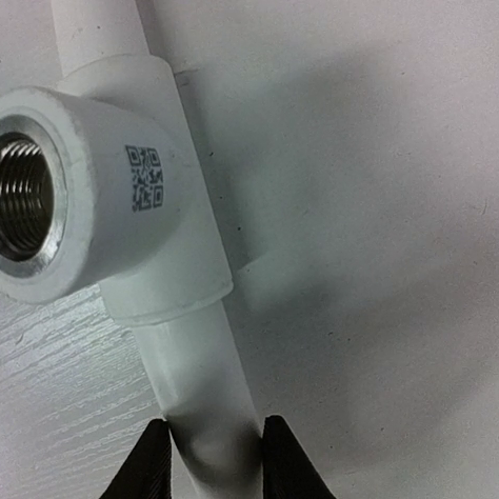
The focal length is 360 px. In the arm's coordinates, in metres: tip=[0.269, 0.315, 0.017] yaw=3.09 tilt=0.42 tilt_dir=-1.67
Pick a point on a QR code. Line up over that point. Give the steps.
QR code: at (143, 158)
Where the gripper would land: (224, 430)
Gap right in the picture ≈ -0.015 m
Gap up in the picture ≈ 0.069 m
Picture right, in the arm's axes = (cos(yaw), sin(yaw)) = (cos(3.09), sin(3.09)) = (-0.999, 0.052)
Picture up, in the arm's axes = (-sin(yaw), cos(yaw)) = (-0.052, -0.999)
Move = gap right × picture right + gap up × picture up = -0.015 × (-0.999, 0.052) + 0.069 × (-0.052, -0.999) = (0.011, -0.070) m
Goal = tip + move = (0.269, 0.315) + (0.011, -0.070) = (0.280, 0.245) m
Distance to move = √(0.011² + (-0.070)²) = 0.071 m
Lined up before the move (within 0.02 m)? 0.071 ≥ 0.02, so no
